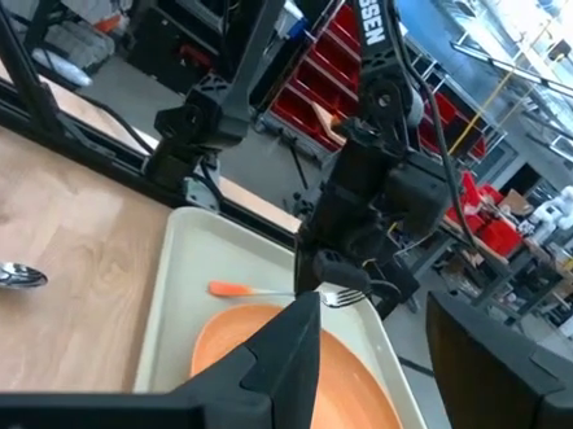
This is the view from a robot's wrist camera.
Suppose a cable pulls the spoon @ x=13, y=276 and the fork @ x=235, y=290 toward the lens at the same speed. Does the spoon @ x=13, y=276 arrive first?
Answer: Yes
Which direction, left or right from the camera's perspective, does the spoon @ x=13, y=276 travel if someone pushes it directly toward the fork @ x=235, y=290?
Answer: Right
Trimming the picture from its left side, which would disappear sooner: the spoon @ x=13, y=276 or the fork @ x=235, y=290?
Answer: The spoon
Moving straight from the camera at a steady speed, which of the spoon @ x=13, y=276 or the fork @ x=235, y=290 would be reached later?
Answer: The fork
